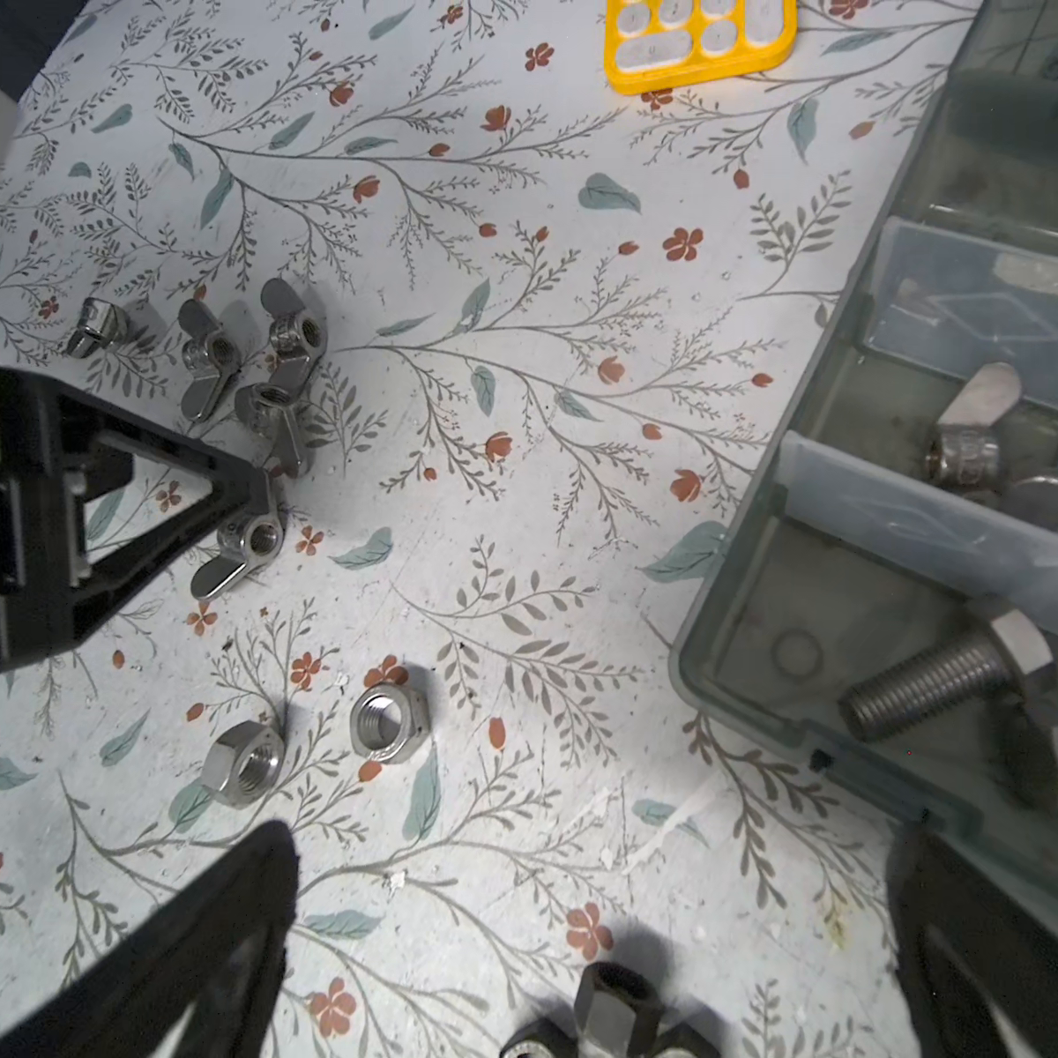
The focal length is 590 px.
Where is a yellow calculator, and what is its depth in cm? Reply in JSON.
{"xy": [673, 41], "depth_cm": 26.8}
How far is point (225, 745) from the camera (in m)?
0.202
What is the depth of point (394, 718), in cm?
21.6
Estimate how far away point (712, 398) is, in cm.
22.3
